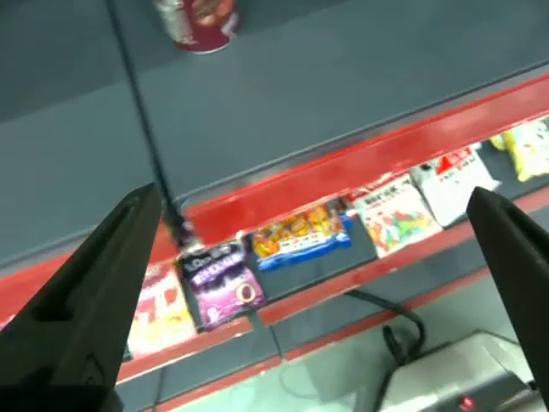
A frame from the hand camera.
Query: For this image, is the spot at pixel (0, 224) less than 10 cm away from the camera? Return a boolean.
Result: False
